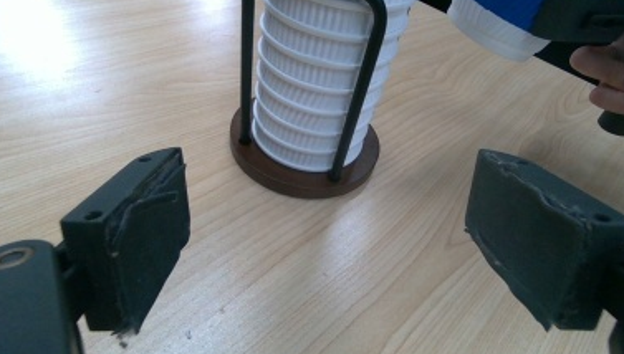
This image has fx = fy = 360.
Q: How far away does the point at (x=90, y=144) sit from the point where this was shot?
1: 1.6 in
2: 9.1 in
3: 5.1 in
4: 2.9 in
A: 2
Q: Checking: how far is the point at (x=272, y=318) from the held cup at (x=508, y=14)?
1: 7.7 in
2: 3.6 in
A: 1
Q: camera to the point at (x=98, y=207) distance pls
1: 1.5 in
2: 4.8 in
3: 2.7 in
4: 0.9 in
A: 3
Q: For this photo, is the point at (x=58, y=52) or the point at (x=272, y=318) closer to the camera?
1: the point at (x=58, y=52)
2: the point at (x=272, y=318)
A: 2
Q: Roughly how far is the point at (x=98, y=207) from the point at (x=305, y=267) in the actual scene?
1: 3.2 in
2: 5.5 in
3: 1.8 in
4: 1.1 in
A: 2
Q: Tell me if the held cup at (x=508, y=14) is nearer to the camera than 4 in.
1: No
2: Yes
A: 1
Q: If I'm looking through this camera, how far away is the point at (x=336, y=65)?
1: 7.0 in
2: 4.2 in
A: 1
